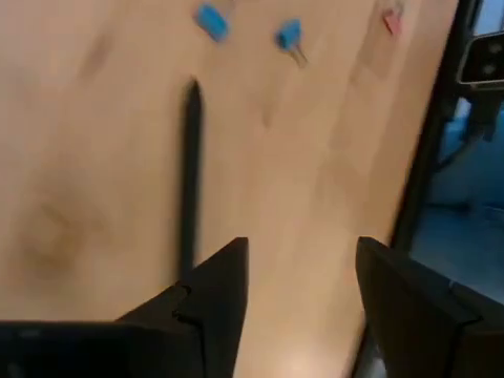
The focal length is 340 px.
**how far is the small blue clip @ (211, 21) off the gripper centerline, left or right? [millimeters]**
Left 36 millimetres

**On the wrist camera, does the arm need to shift up or down to be pointed dead at the small blue clip @ (211, 21)?**
Up

**Along the line the hand is pointing, how far ahead of the fingertips does the small blue clip @ (211, 21) lie? [millimeters]**
Approximately 92 millimetres

